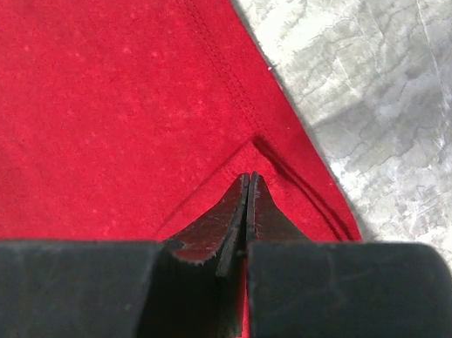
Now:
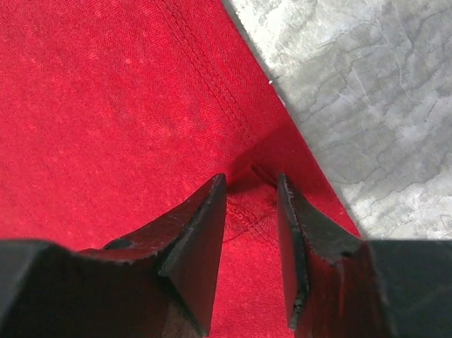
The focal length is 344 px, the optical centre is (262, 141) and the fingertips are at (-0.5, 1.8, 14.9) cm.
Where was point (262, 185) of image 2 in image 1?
[262, 159]
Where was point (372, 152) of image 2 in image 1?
[355, 128]
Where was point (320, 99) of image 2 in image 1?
[311, 83]
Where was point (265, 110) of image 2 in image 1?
[265, 92]
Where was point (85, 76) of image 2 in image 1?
[119, 67]
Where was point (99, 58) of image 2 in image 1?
[131, 52]
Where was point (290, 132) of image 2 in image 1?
[286, 113]
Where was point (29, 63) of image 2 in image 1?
[73, 57]
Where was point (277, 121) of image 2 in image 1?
[275, 102]
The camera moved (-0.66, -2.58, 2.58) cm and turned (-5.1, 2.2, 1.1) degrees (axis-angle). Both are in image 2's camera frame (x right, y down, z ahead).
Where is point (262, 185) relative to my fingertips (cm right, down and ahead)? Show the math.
Match in image 1: (262, 159)
Lens distortion: small
With the camera's turn undone = (262, 159) rotated by (5.1, -2.2, -1.1) degrees = (249, 128)
Shift in y = 128 - 185 = -57 px
Pixels from centre = 128 - 141 = -13 px
Depth = (focal length * move down - pixels from centre * move ahead) / shift = (344 * (-2.58) - (-13) * 2.58) / (-57) = (-887.52 - (-33.54)) / (-57) = -853.98 / (-57) = 15.0 cm
Right of the camera = (x - centre x) * depth / focal length = (262 - 262) * 15.0 / 344 = 0.0 cm
Down from the camera = (y - centre y) * depth / focal length = (185 - 141) * 15.0 / 344 = 1.9 cm
From the fingertips = (right, down, depth) - fingertips = (0.0, 1.9, 15.0) - (-0.5, 1.8, 14.9) = (0.5, 0.1, 0.1) cm
Between the fingers? yes
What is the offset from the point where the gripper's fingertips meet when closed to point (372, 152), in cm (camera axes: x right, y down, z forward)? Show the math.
Match in image 1: (355, 128)
Lens distortion: small
With the camera's turn undone = (355, 128) rotated by (5.1, -2.2, -1.1) degrees = (341, 96)
Shift in y = 96 - 152 = -56 px
Pixels from centre = 96 - 141 = -45 px
Depth = (focal length * move down - pixels from centre * move ahead) / shift = (344 * (-2.58) - (-45) * 2.58) / (-56) = (-887.52 - (-116.1)) / (-56) = -771.42 / (-56) = 13.8 cm
Right of the camera = (x - centre x) * depth / focal length = (372 - 262) * 13.8 / 344 = 4.4 cm
Down from the camera = (y - centre y) * depth / focal length = (152 - 141) * 13.8 / 344 = 0.4 cm
From the fingertips = (right, down, depth) - fingertips = (4.4, 0.4, 13.8) - (-0.5, 1.8, 14.9) = (4.9, -1.4, -1.1) cm
Between the fingers? maybe
